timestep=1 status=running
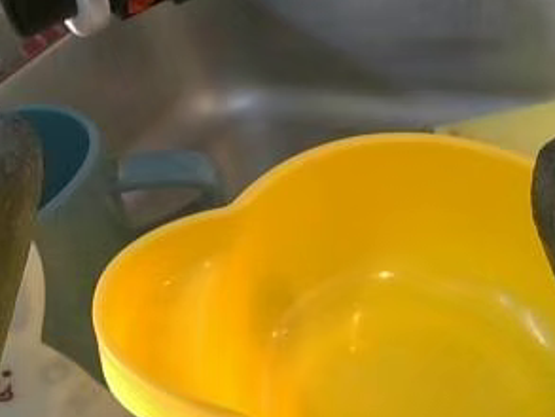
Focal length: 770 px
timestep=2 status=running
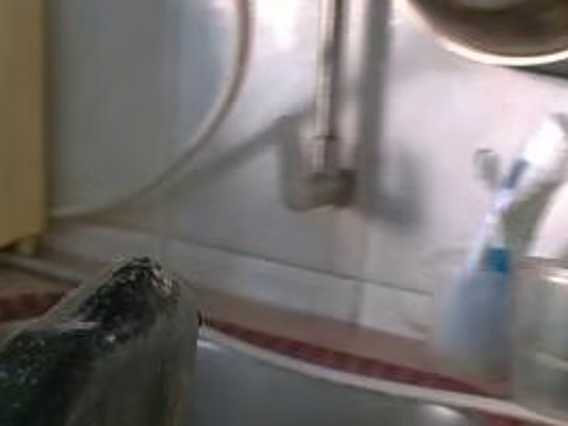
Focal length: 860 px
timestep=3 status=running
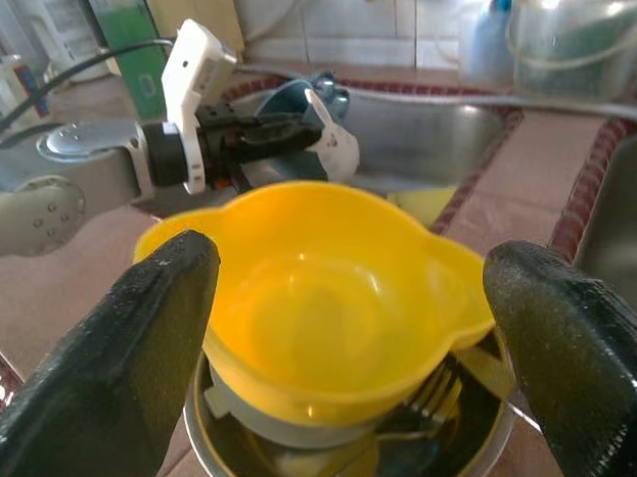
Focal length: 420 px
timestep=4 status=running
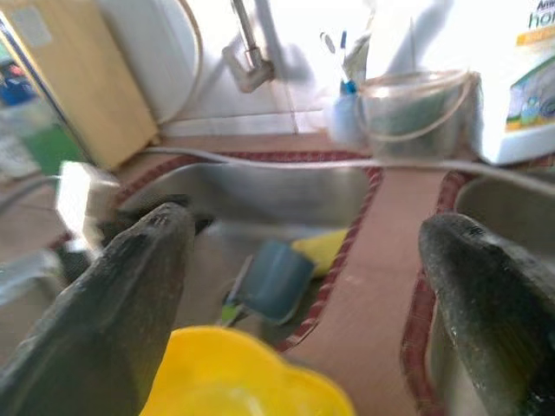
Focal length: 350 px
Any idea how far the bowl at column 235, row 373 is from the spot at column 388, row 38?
0.42 metres
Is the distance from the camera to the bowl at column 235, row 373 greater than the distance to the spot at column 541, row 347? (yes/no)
yes
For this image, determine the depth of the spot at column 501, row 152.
0.36 metres
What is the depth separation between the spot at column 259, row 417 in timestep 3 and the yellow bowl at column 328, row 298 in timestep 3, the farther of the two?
0.03 metres
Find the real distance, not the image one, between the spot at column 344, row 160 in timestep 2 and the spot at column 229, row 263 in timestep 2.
0.14 metres
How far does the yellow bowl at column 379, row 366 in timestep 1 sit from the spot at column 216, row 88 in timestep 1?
0.48 metres
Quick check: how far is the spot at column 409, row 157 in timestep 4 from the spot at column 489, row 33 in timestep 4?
0.13 metres
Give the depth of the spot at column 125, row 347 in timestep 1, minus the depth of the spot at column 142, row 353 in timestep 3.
0.10 metres
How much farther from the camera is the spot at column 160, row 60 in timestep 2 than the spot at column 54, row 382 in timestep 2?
0.66 metres
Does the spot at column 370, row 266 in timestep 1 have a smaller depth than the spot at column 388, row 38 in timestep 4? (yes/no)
yes
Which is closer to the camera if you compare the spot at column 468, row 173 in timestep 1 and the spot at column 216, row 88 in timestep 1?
the spot at column 468, row 173 in timestep 1
